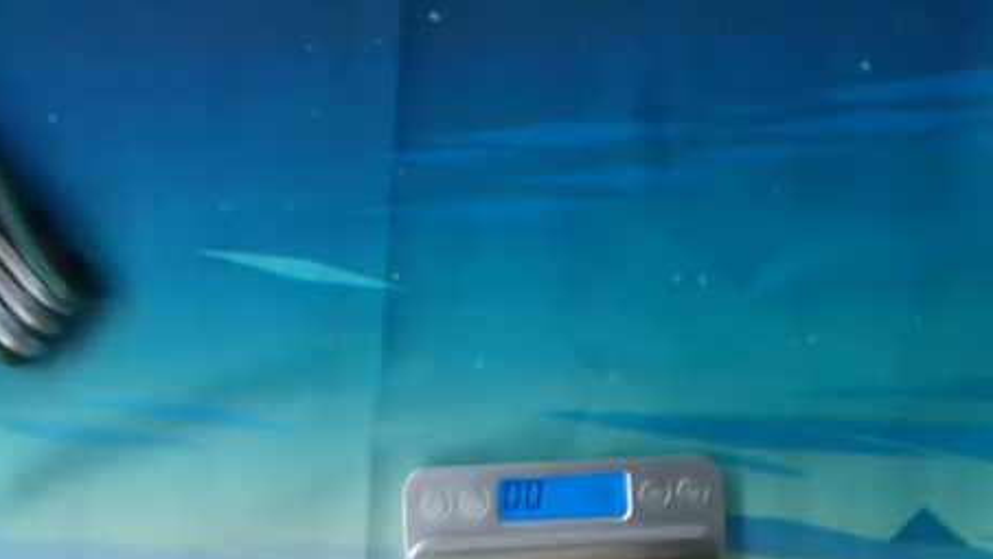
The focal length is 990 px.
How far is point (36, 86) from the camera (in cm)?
33.1
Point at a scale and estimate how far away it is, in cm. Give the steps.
Location: (514, 525)
Endpoints: (407, 556), (722, 551)
Apparent span = √((722 - 407)² + (556 - 551)²) = 315 px
Actual span ≈ 10.3 cm
Depth = focal length · actual span / apparent span = 990 · 10.3 / 315 = 32.4 cm
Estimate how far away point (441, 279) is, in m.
0.333
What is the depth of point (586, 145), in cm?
33.4
